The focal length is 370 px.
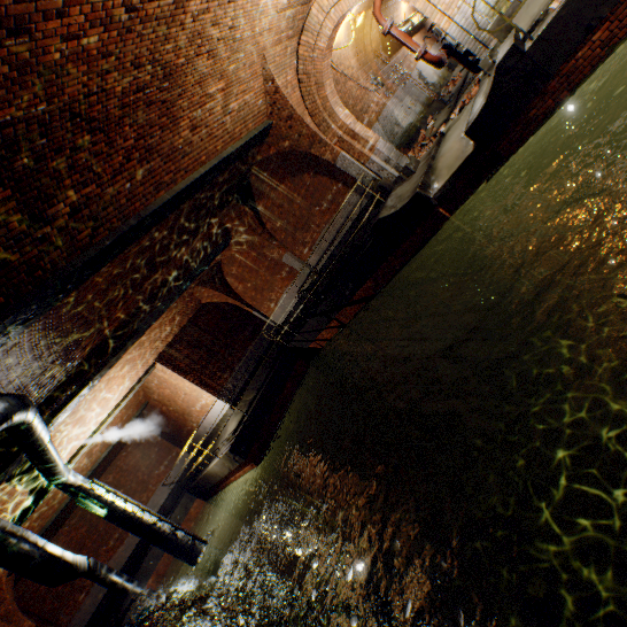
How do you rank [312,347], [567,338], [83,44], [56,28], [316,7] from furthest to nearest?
1. [312,347]
2. [316,7]
3. [567,338]
4. [83,44]
5. [56,28]

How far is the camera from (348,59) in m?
13.8

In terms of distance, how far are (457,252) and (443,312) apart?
7.65 feet

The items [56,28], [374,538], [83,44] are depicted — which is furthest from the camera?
[374,538]

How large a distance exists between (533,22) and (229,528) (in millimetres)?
23816

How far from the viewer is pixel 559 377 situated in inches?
335

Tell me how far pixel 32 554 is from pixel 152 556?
13.5m

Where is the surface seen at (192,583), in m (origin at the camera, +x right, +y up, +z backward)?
(-6.08, -13.62, -18.54)

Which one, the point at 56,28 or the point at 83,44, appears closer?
the point at 56,28

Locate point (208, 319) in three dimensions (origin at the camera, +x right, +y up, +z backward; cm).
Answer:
(-503, -31, -1779)

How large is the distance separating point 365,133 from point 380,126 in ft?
16.5

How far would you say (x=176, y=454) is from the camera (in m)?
23.3

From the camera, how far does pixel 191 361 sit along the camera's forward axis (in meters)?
16.4

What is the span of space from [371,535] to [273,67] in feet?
44.8

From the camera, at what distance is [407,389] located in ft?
46.5

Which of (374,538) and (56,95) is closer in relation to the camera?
(56,95)

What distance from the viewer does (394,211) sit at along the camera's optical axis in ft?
32.3

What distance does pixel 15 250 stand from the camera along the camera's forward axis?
5.11 meters

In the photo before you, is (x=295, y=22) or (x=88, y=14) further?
(x=295, y=22)

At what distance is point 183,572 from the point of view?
18.6 m

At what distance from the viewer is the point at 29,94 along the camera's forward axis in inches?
164

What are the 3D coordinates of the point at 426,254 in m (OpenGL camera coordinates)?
(3.25, 1.69, -10.45)

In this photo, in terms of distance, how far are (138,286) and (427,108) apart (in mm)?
14795
